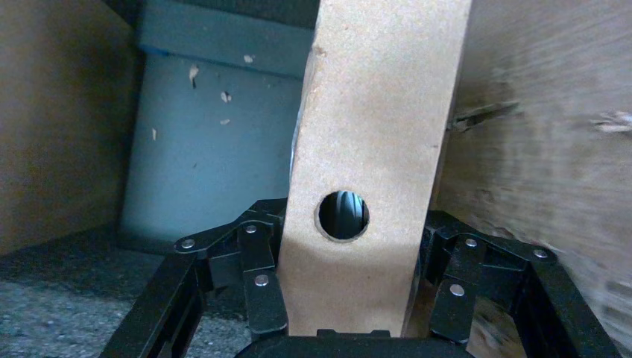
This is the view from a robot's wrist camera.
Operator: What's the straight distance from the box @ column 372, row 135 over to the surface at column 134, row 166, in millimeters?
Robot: 268 millimeters.
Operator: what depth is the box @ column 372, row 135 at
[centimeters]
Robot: 11.3 centimeters.
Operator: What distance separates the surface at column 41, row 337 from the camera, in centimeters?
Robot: 20.5 centimeters.
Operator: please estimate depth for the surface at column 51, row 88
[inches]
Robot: 9.4 inches.
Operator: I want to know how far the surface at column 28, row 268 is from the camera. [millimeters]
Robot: 222 millimeters.
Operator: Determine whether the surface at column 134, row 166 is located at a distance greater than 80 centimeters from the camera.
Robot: No.
